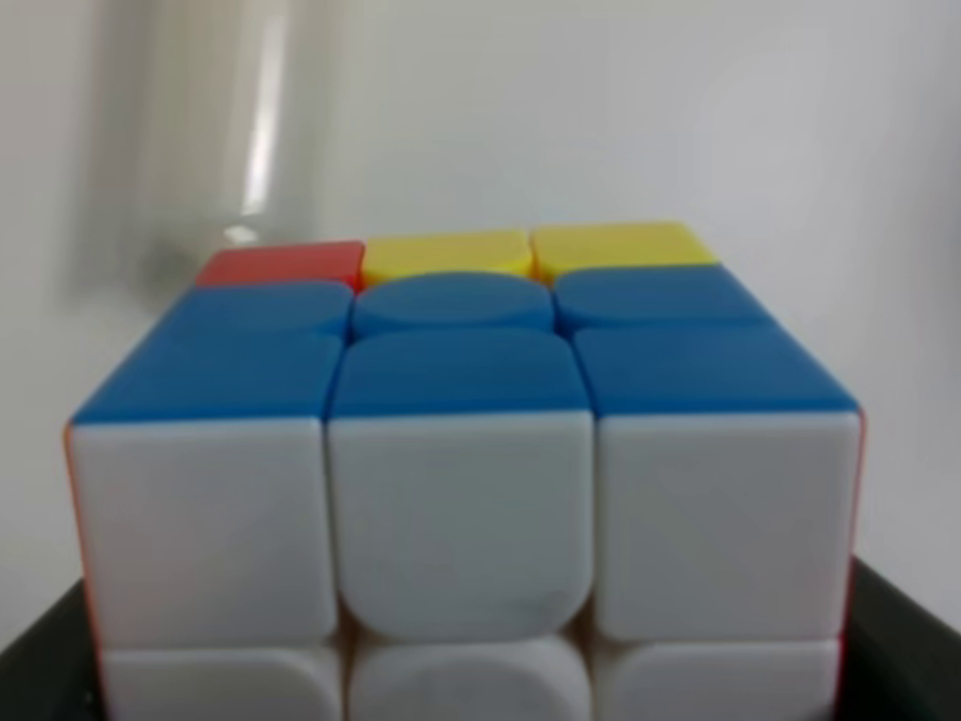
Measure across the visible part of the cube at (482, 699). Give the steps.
Real size ~ 1.9 cm
Edge pixels: (350, 699), (590, 699)
Apparent size = 590 - 350 = 240 px
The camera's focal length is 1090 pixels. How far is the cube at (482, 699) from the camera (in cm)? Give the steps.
Depth = focal length * real size / apparent size = 1090 * 1.9 / 240 = 8.6 cm
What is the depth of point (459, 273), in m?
0.107
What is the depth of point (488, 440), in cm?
7.7
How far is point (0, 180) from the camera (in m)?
0.296
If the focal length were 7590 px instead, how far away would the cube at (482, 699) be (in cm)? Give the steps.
Depth = focal length * real size / apparent size = 7590 * 1.9 / 240 = 60.1 cm
